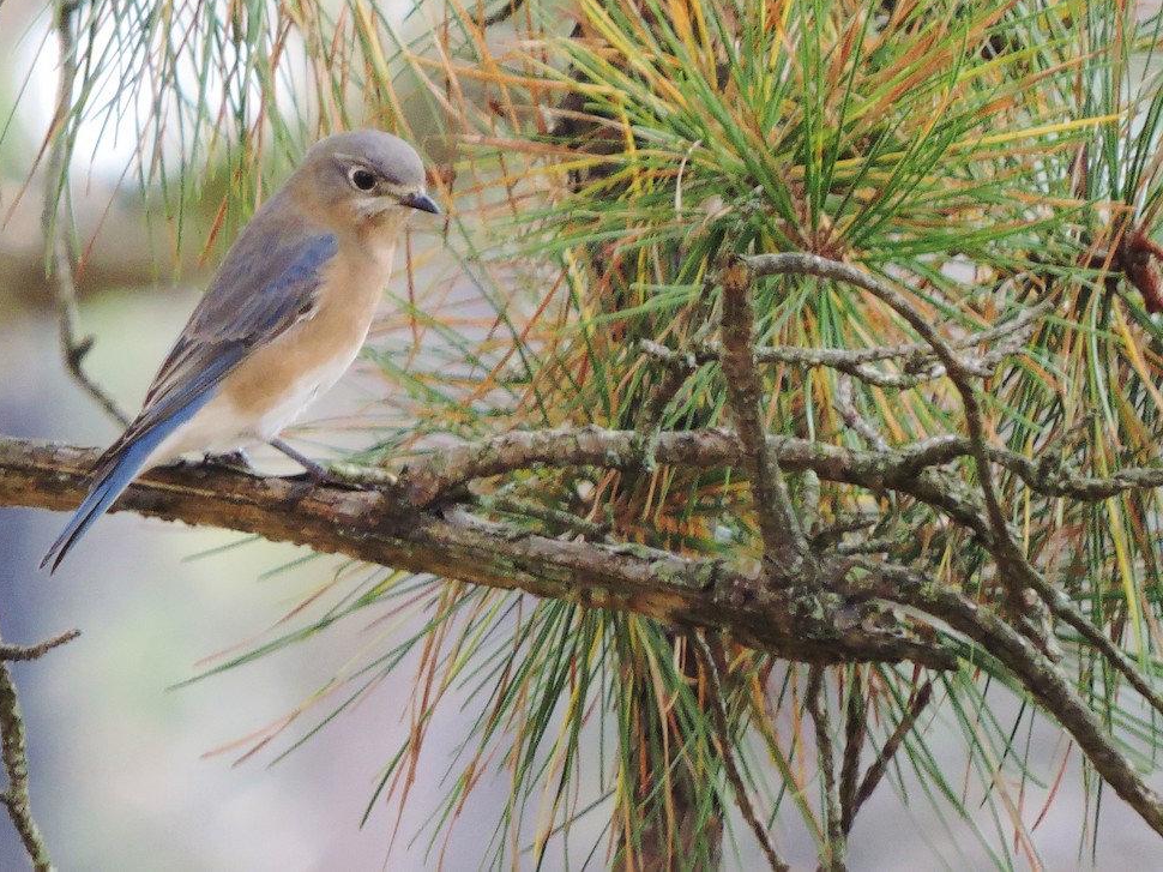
**Question:** Tell me if the bird is nearer to the camera than 30 centimetres.
**Answer:** No

**Question:** How much distance separates the camera from point [223, 313]? Tell me briefly.
**Answer:** The z-distance from the camera to point [223, 313] is 62.3 centimetres.

**Question:** Point [686, 518] closer than 100 centimetres to the lens?
**Answer:** Yes

